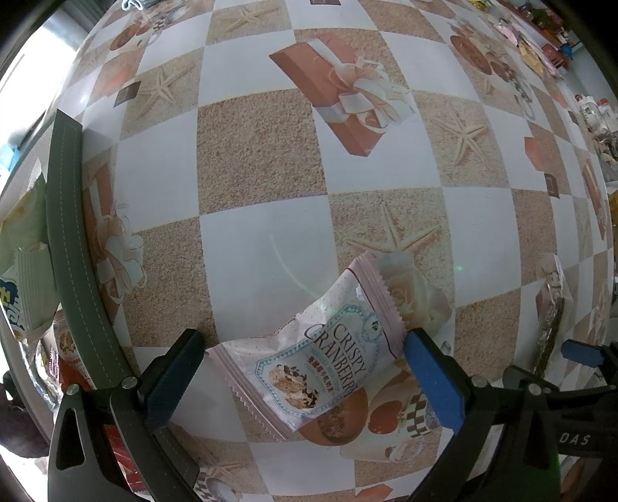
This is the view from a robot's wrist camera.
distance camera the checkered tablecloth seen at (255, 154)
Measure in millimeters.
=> 99 millimeters
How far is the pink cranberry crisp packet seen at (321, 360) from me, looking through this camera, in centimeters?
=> 8.5 centimeters
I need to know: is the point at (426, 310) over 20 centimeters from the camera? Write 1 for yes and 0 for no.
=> 0
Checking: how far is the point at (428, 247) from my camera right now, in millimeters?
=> 101 millimeters
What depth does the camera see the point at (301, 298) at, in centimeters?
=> 10.1 centimeters
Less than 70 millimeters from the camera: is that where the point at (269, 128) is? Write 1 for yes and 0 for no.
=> 0
